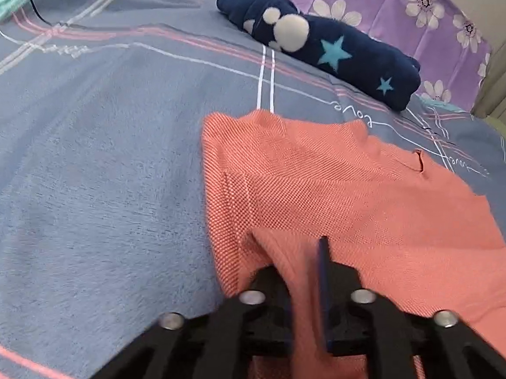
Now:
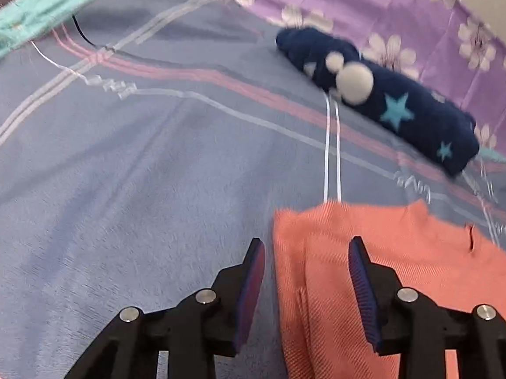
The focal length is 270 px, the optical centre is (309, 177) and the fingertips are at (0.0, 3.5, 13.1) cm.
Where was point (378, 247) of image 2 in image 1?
[311, 150]
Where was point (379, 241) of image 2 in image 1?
[312, 145]
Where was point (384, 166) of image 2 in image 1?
[321, 97]
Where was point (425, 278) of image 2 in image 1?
[370, 189]
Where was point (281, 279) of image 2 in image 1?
[208, 168]
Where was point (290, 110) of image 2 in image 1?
[227, 52]
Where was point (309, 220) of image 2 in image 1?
[237, 122]
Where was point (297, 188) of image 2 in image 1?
[229, 105]
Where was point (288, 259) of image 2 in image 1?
[215, 151]
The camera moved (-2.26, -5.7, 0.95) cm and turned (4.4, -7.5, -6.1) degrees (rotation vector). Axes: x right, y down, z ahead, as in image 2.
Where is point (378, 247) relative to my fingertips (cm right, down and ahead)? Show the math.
Same point in image 1: (311, 150)
Lens distortion: small
Without the rotation = (311, 150) rotated by (-4.4, 7.5, 6.1) degrees = (348, 173)
Parallax in y = 173 − 247 = -74 px
Pixels from centre = 173 − 177 = -4 px
Depth = (focal length × move down − pixels from centre × move ahead) ÷ parallax = (270 × (-5.7) − (-4) × 0.95) ÷ (-74) = (-1539 − (-3.8)) ÷ (-74) = -1535.2 ÷ (-74) = 20.7 cm
Right of the camera ≈ 5.6 cm
Down from the camera ≈ 5.7 cm
From the fingertips = (right, down, depth) − fingertips = (5.6, 5.7, 20.7) − (0.0, 3.5, 13.1) = (5.6, 2.2, 7.6) cm
Between the fingers? no
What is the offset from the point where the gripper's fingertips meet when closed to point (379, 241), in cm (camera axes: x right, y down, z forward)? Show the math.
Same point in image 1: (312, 145)
Lens distortion: small
Without the rotation = (312, 145) rotated by (-4.4, 7.5, 6.1) degrees = (350, 168)
Parallax in y = 168 − 241 = -73 px
Pixels from centre = 168 − 177 = -9 px
Depth = (focal length × move down − pixels from centre × move ahead) ÷ parallax = (270 × (-5.7) − (-9) × 0.95) ÷ (-73) = (-1539 − (-8.55)) ÷ (-73) = -1530.45 ÷ (-73) = 21.0 cm
Right of the camera ≈ 5.7 cm
Down from the camera ≈ 5.2 cm
From the fingertips = (right, down, depth) − fingertips = (5.7, 5.2, 21.0) − (0.0, 3.5, 13.1) = (5.7, 1.7, 7.9) cm
Between the fingers? no
